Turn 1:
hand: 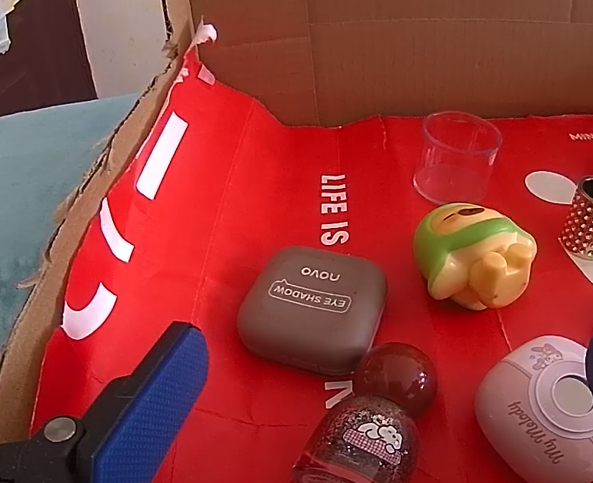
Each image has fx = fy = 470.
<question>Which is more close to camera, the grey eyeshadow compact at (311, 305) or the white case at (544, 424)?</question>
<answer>the white case</answer>
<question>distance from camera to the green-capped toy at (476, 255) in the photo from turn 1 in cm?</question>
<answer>15.3cm</answer>
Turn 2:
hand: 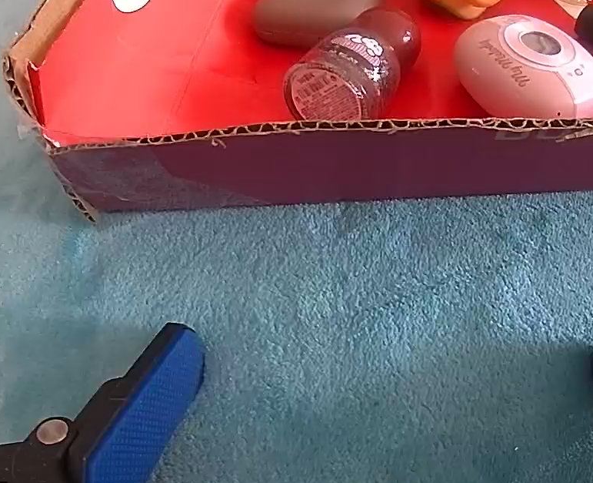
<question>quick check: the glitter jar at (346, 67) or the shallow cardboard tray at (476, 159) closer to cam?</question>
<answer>the shallow cardboard tray</answer>
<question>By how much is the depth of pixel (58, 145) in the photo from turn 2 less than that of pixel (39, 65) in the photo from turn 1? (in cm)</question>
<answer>89.3cm</answer>
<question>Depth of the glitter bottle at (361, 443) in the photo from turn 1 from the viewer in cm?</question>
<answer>11.4cm</answer>
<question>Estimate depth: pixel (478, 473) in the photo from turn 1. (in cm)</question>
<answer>12.6cm</answer>
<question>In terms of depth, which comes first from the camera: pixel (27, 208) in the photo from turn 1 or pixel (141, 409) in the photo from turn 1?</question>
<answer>pixel (141, 409) in the photo from turn 1</answer>
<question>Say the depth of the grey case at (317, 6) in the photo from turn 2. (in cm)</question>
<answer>16.6cm</answer>
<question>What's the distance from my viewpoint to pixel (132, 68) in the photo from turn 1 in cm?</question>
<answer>125.4cm</answer>
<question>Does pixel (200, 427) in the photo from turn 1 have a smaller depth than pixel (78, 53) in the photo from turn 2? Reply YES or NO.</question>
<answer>NO</answer>
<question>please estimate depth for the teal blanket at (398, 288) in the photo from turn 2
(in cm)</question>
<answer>11.8cm</answer>
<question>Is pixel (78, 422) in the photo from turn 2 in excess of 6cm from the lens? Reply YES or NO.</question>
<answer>YES</answer>
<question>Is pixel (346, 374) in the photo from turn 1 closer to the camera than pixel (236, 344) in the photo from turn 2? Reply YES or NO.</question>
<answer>NO</answer>
